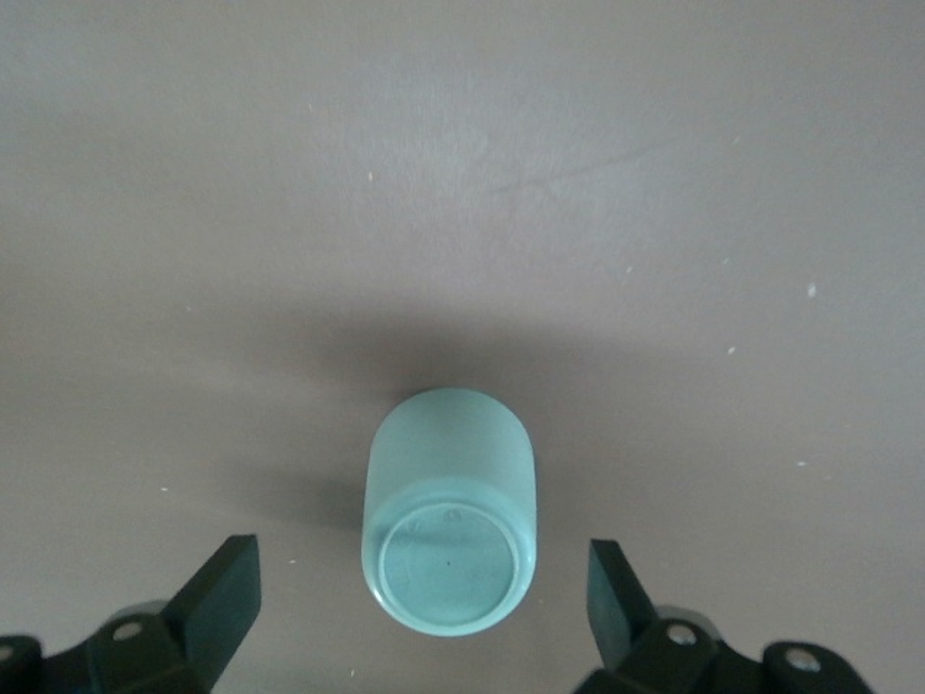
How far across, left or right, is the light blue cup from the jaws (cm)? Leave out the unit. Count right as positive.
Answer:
0.6
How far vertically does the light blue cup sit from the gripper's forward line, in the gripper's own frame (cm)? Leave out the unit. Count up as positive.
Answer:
1.7
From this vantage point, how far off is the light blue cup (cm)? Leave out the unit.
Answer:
17.7
